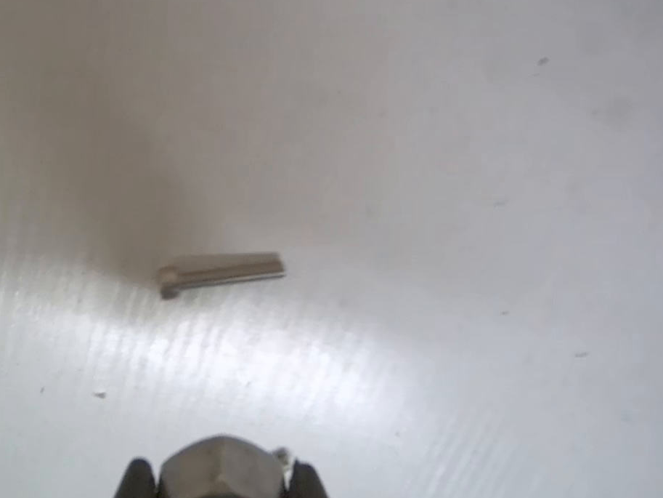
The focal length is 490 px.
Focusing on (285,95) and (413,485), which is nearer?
(285,95)

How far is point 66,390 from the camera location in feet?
0.427

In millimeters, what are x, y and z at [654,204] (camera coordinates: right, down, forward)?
(92, -13, 167)

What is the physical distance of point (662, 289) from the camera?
17.8 centimetres

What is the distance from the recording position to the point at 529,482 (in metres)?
0.187

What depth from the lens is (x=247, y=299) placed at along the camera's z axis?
0.138 metres

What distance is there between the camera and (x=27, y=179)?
4.37 inches

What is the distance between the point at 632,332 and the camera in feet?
0.589

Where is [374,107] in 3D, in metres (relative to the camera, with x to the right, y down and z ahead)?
(0.010, -0.035, 0.133)

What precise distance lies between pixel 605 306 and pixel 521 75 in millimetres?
74

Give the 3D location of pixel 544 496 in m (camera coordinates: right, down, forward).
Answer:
(0.069, 0.078, 0.191)

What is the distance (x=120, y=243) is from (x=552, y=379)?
0.140 meters

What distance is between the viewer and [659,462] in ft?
0.656

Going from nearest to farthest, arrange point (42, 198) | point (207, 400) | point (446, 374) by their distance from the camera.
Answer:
point (42, 198) < point (207, 400) < point (446, 374)

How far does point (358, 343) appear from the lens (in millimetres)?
153

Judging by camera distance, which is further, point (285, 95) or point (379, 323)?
point (379, 323)

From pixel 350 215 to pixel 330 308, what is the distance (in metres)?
0.026

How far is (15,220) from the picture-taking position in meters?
0.113

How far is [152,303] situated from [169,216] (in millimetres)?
24

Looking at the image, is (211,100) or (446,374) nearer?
(211,100)

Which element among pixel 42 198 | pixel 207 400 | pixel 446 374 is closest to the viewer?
pixel 42 198

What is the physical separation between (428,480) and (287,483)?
9.7 centimetres

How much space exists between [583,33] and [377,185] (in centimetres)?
6.6
